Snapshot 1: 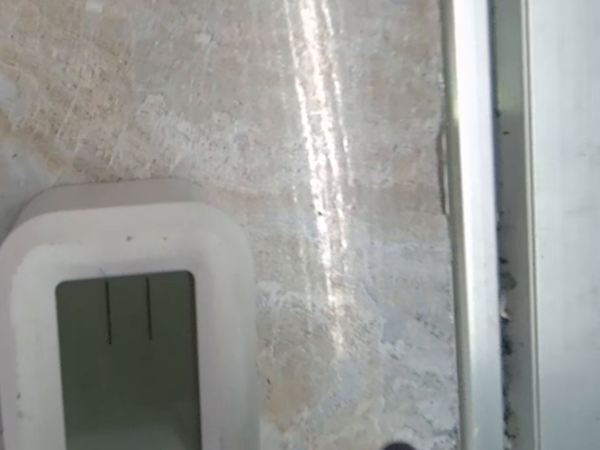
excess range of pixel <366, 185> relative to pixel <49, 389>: 4 centimeters
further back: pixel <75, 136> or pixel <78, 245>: pixel <75, 136>
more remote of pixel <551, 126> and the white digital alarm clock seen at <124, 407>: pixel <551, 126>
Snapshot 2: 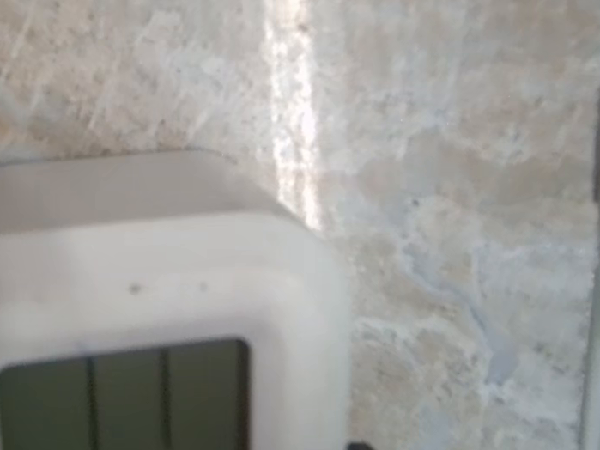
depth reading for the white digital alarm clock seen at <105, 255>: 6 centimeters
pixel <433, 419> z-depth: 12 centimeters
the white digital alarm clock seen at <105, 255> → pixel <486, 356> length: 8 centimeters
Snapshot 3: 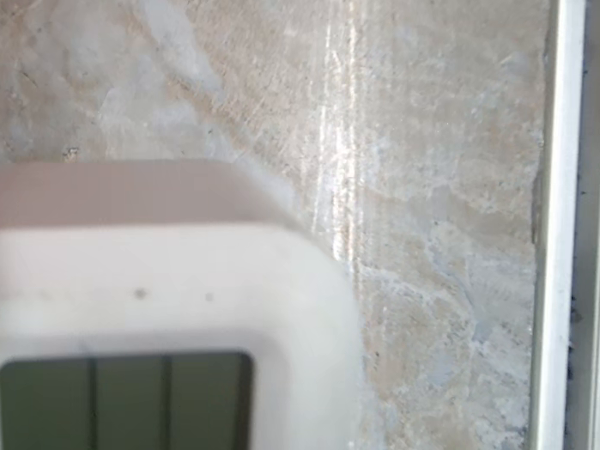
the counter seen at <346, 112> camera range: 19 centimeters
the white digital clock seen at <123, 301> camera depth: 6 centimeters
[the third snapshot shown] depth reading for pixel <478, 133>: 20 centimeters
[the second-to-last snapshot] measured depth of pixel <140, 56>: 8 centimeters
